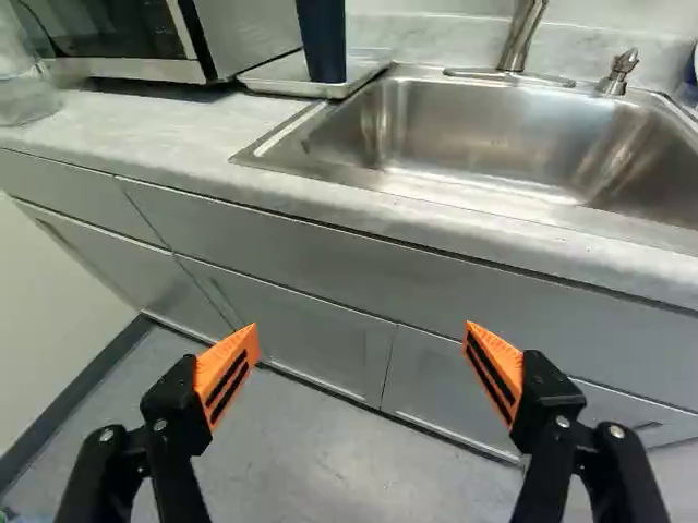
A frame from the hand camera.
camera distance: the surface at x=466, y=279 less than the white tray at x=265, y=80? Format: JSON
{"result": true}
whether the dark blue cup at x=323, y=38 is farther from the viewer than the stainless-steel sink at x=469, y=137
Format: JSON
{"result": false}
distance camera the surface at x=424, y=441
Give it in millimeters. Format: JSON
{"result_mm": 853}
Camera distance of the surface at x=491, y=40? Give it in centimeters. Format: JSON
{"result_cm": 56.3}
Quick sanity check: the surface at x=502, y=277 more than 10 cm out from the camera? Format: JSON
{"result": true}
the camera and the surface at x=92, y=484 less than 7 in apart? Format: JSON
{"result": true}
